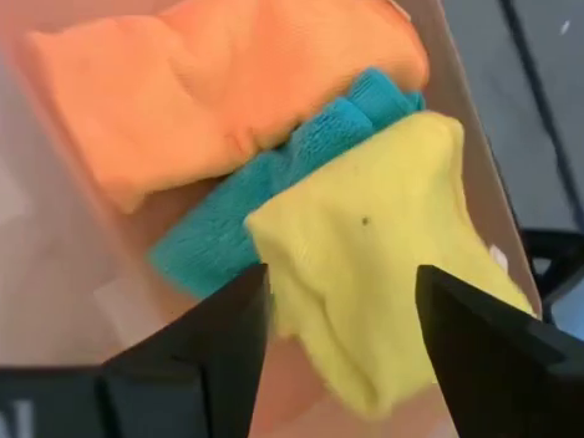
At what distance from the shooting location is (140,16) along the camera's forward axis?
170mm

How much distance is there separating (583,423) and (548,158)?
5.144 feet

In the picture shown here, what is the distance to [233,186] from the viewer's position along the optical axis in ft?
0.638

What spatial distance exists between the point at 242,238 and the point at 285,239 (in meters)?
0.040

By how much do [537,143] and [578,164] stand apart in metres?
0.228

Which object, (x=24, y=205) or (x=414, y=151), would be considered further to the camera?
(x=24, y=205)

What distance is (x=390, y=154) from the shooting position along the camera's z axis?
0.156 meters

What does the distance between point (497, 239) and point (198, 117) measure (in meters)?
0.177

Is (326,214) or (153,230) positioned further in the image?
(153,230)

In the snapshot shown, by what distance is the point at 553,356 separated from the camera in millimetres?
58

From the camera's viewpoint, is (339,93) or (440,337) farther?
(339,93)

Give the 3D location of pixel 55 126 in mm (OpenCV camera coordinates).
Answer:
(-111, -44, 195)

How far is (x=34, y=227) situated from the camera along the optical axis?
7.60 inches

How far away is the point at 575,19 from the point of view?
1368 millimetres

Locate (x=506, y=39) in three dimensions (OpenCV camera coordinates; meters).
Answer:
(0.685, -0.575, 1.254)

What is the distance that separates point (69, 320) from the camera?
19.9cm

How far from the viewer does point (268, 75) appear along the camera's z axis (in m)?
0.191

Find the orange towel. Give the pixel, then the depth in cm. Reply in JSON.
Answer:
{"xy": [227, 82], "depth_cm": 18.9}
